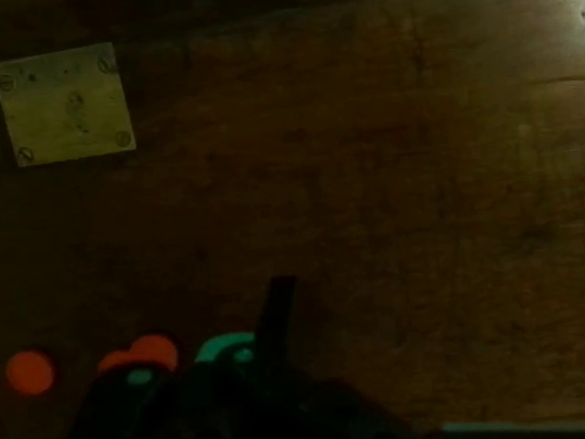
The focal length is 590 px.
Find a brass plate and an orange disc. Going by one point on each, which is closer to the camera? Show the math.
Brass plate: at (57, 88), depth: about 36.3 cm
Orange disc: at (29, 365), depth: about 40.4 cm
Depths: 36.3 < 40.4
Closer: brass plate
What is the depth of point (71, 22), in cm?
107.9
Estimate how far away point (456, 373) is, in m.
0.397
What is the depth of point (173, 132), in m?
0.366
